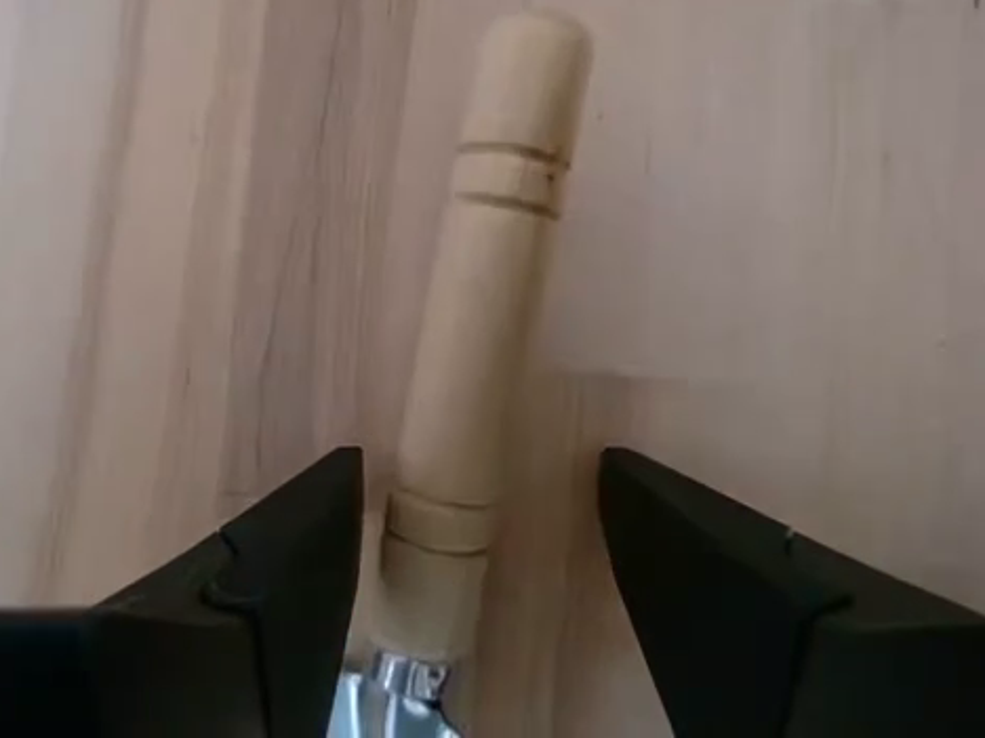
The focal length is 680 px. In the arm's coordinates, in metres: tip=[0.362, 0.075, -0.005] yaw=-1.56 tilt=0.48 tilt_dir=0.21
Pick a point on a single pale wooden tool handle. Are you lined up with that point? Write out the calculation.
Single pale wooden tool handle: pixel (478, 341)
Going straight down, the gripper lands at: (487, 484)
Error right in the image: about -0.001 m
Error up in the image: about 0.021 m
Image right, in the arm's axes = (cos(yaw), sin(yaw)) = (cos(-1.56), sin(-1.56)) = (0.011, -1.000)
Image up, in the arm's axes = (-sin(yaw), cos(yaw)) = (1.000, 0.011)
Move = error right * image right + error up * image up = -0.001 * (0.011, -1.000) + 0.021 * (1.000, 0.011) = (0.021, 0.001) m
New position = tip + move = (0.362, 0.075) + (0.021, 0.001) = (0.383, 0.076) m
Length of the move = sqrt(0.021^2 + 0.001^2) = 0.021 m
Lined up (within 0.02 m)? 0.021 >= 0.02, so no
